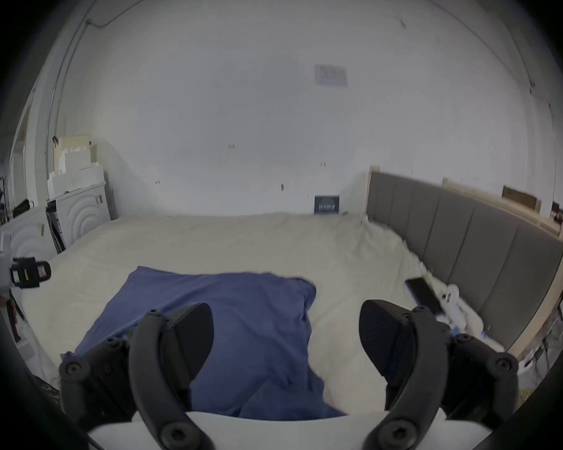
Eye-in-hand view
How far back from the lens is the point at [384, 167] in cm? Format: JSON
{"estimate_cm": 111.0}
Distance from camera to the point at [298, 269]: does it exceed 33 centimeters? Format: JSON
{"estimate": true}
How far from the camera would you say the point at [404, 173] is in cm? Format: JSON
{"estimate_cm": 111.5}
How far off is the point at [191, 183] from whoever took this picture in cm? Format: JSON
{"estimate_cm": 117.3}
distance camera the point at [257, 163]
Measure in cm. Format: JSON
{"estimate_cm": 112.8}
